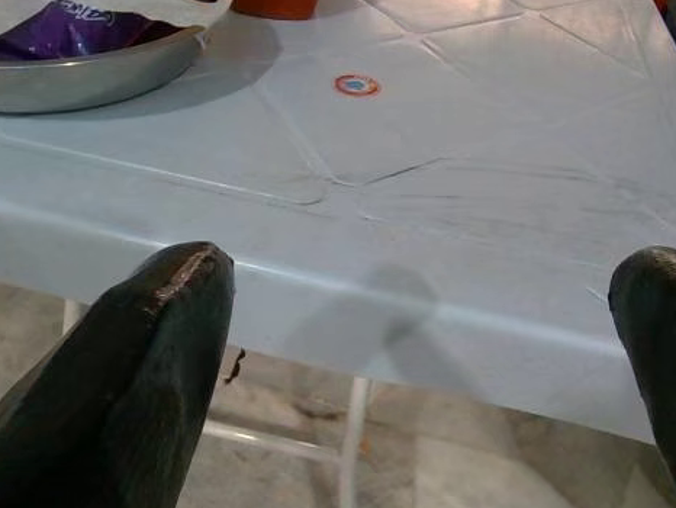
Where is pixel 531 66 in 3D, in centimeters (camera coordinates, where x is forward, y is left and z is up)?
(33.6, -11.5, 11.1)

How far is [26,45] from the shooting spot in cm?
24.1

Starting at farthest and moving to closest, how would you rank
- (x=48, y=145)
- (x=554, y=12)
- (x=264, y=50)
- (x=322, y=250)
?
(x=554, y=12) → (x=264, y=50) → (x=48, y=145) → (x=322, y=250)

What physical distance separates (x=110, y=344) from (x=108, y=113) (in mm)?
210

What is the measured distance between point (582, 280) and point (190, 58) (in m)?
0.194

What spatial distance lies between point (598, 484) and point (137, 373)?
3.367 ft

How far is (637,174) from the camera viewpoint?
24.8 centimetres

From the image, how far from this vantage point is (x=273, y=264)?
0.187 metres

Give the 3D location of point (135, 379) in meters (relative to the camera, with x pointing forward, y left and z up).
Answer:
(0.064, 0.021, -0.013)

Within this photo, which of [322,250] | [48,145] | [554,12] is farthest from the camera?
[554,12]

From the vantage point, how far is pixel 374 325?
0.185 m

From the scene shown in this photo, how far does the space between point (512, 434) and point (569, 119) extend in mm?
814

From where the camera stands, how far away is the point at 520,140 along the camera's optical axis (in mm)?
264

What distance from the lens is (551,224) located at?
8.40 inches

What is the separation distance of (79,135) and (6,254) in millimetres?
57

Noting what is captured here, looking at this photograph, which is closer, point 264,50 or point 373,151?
point 373,151

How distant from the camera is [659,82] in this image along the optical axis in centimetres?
33.0

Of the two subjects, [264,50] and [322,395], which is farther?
[322,395]

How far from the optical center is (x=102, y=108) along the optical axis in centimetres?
25.5

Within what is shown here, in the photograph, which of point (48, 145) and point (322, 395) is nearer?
point (48, 145)

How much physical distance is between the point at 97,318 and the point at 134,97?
0.709 feet

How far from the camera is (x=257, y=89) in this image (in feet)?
0.929

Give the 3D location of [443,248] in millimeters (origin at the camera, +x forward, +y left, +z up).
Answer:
(198, -36, 2)
